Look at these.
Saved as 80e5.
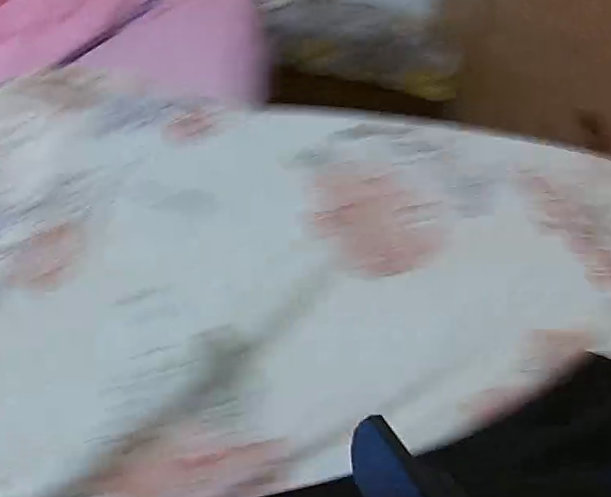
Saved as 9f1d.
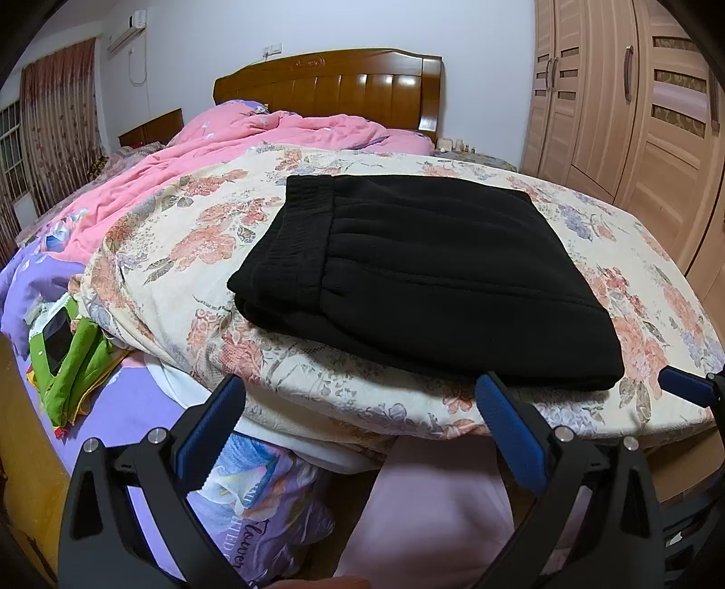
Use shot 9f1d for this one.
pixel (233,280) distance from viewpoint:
7 inches
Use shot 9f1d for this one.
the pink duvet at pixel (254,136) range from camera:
40 inches
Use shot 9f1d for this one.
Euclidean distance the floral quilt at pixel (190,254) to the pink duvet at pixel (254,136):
41 inches
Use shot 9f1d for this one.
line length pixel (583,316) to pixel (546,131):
59 inches
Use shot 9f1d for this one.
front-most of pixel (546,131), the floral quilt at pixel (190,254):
The floral quilt at pixel (190,254)
